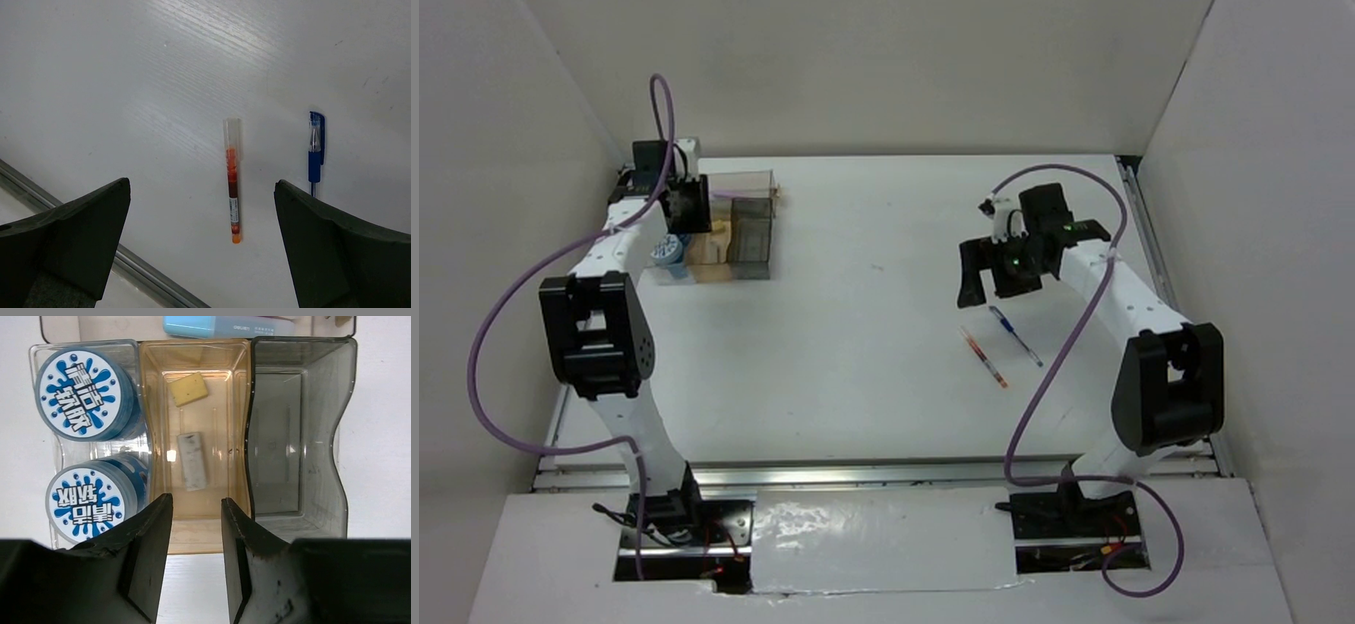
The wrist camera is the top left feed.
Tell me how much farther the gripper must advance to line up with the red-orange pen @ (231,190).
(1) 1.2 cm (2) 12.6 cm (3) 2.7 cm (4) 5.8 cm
(4)
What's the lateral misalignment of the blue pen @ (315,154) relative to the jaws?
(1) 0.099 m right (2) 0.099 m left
(1)
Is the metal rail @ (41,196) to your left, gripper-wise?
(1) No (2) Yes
(2)
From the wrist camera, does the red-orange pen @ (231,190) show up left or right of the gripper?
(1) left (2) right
(2)
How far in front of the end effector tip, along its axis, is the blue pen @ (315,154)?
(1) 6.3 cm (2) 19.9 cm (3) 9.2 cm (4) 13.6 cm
(1)
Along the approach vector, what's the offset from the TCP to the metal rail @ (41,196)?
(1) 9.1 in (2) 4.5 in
(2)
